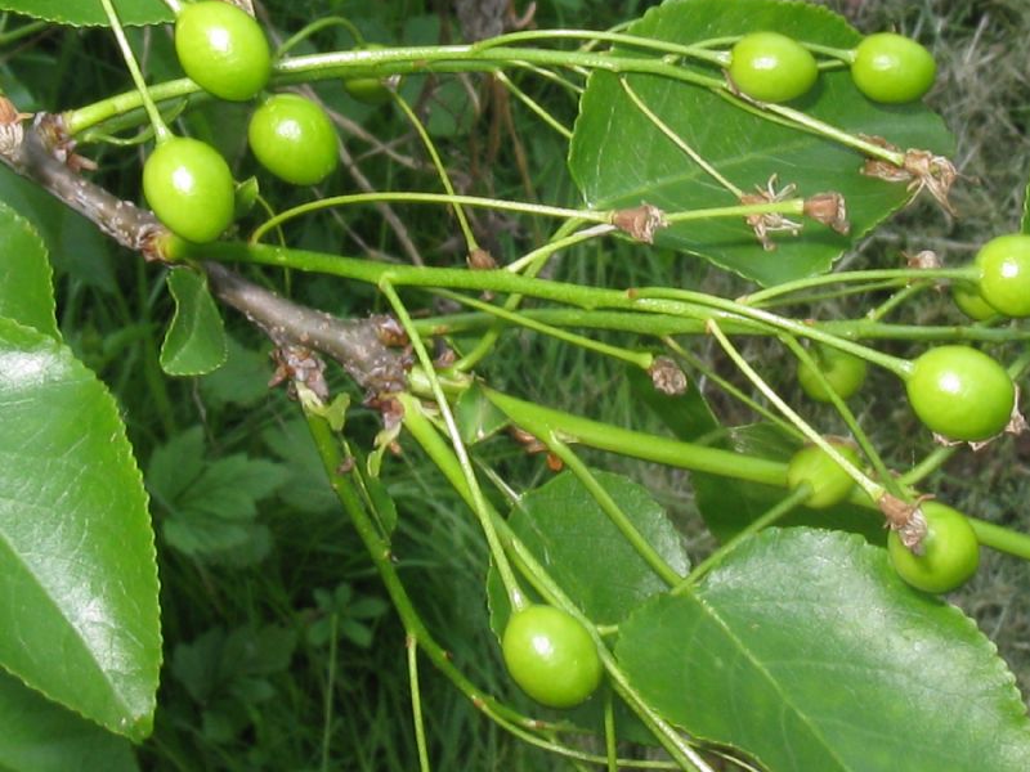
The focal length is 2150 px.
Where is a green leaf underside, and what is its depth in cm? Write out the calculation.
Location: (739, 142)
Endpoints: (580, 120), (948, 152)
Size in pixels = √((948 − 580)² + (152 − 120)²) = 369 px
Physical size ≈ 3.6 cm
Distance from the camera = focal length × physical size ÷ size in pixels = 2150 × 3.6 ÷ 369 = 21.0 cm
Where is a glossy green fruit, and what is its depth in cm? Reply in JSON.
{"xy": [188, 188], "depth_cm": 17.4}
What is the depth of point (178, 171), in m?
0.174
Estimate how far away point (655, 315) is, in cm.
18.1
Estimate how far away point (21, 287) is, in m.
0.183
